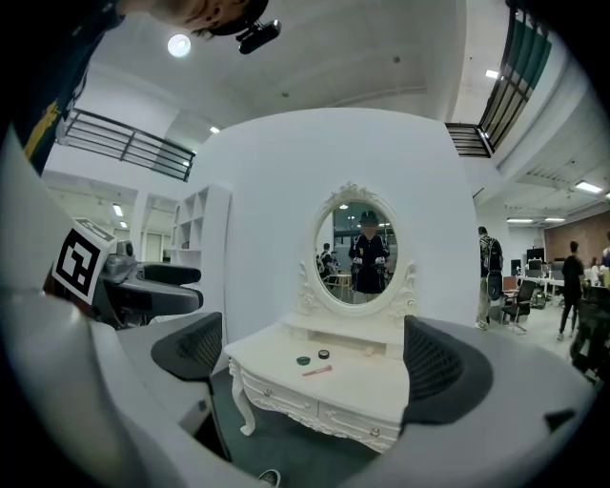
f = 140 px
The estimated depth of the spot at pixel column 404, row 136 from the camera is 0.67 metres.
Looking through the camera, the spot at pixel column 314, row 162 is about 0.94 metres away.
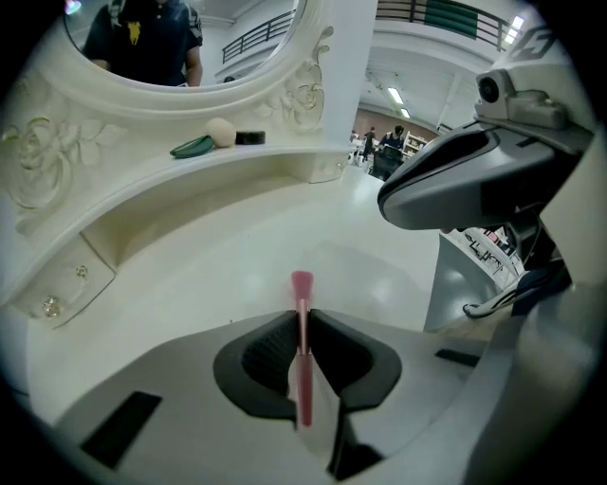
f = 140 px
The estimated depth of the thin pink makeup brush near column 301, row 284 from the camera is 0.12 metres.
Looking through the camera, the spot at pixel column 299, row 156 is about 0.31 metres away.
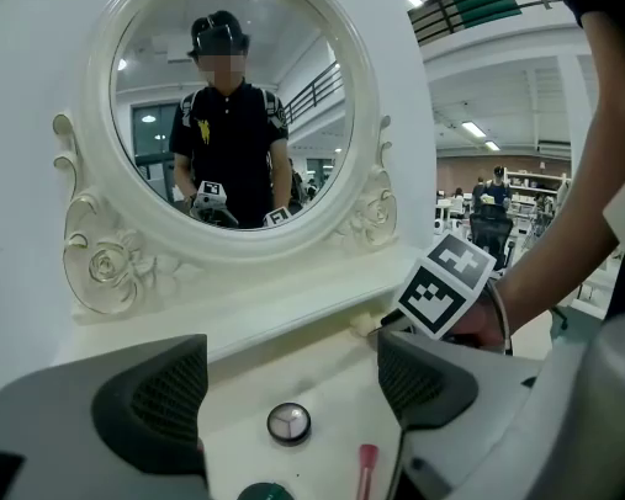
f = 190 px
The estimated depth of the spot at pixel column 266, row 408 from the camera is 0.20 metres.
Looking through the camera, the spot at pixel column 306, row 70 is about 3.23 metres away.
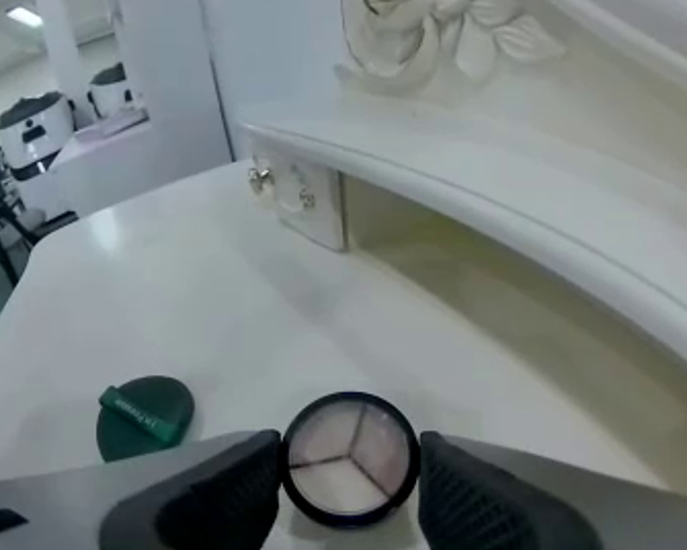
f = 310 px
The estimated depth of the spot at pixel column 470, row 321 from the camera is 0.18 metres.
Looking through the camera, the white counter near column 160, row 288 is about 0.22 metres away.
